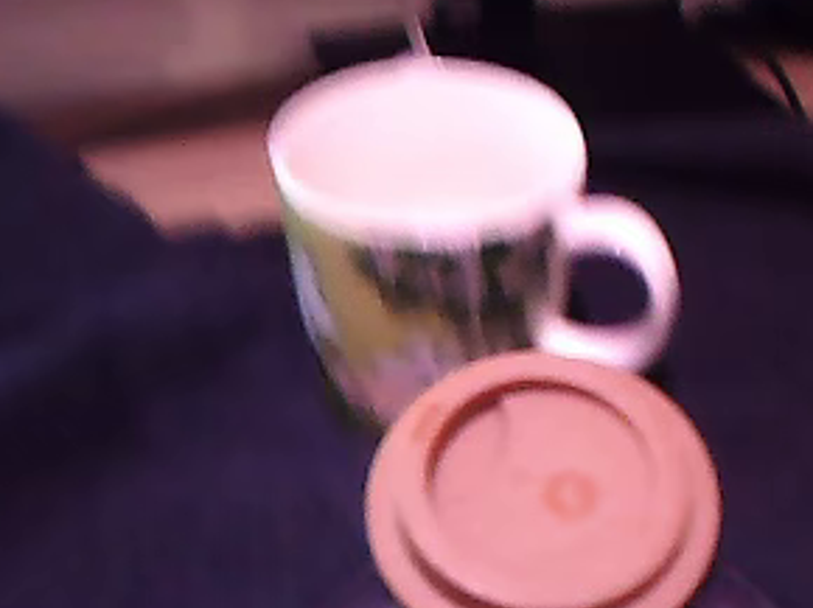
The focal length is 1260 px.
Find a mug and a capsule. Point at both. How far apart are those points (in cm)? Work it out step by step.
Mug: pixel (427, 233), depth ≈ 30.3 cm
Capsule: pixel (542, 508), depth ≈ 10.1 cm
Offset across the image ≈ 3.5 cm
Depth offset = 30.3 − 10.1 = 20.2 cm
Straight-line distance = √(offset across the image² + depth offset²) = √(3.5² + 20.2²) = 20.5 cm
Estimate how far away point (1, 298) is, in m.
0.386
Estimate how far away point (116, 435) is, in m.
0.343
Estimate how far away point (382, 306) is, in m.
0.319
